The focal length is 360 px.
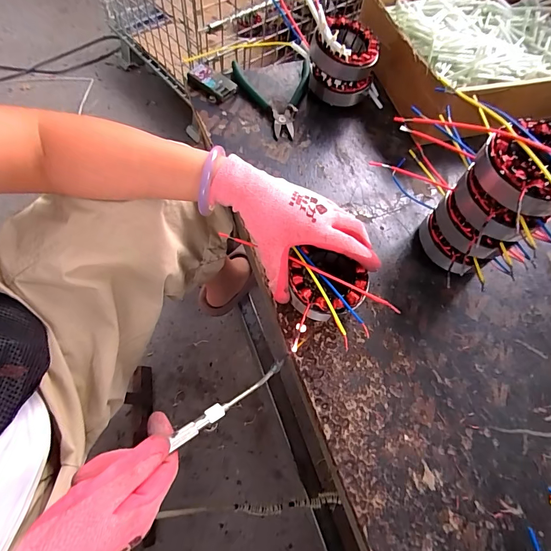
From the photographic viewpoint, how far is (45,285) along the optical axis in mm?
386

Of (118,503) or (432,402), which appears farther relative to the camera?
(432,402)

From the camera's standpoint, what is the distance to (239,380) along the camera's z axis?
895 mm

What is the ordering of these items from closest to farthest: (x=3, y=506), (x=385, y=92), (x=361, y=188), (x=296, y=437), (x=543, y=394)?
1. (x=3, y=506)
2. (x=543, y=394)
3. (x=361, y=188)
4. (x=385, y=92)
5. (x=296, y=437)

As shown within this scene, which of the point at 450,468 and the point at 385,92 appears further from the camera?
the point at 385,92

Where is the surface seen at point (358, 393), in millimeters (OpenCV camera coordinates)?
(84, 119, 364)

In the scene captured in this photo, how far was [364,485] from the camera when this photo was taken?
1.080 feet

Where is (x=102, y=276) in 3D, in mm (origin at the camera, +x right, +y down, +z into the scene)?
(-187, 1, 393)

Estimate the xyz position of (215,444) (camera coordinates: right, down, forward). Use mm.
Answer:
(-135, 381, 813)

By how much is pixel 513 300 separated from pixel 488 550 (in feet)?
0.839

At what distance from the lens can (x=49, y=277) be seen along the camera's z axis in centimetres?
38.0

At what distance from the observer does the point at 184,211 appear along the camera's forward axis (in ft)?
1.448

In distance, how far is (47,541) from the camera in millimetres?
225

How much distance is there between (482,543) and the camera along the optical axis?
319 millimetres

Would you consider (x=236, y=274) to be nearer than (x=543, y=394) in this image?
No

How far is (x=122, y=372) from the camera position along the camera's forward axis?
0.476 metres

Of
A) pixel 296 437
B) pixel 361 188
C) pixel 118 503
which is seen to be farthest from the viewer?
pixel 296 437

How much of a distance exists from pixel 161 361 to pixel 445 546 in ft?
2.387

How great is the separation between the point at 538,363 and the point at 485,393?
7.8 centimetres

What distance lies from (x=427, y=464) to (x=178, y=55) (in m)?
1.170

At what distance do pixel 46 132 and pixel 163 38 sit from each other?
3.143 feet

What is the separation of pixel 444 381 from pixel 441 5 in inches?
20.55

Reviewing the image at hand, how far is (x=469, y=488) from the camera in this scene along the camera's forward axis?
0.337m
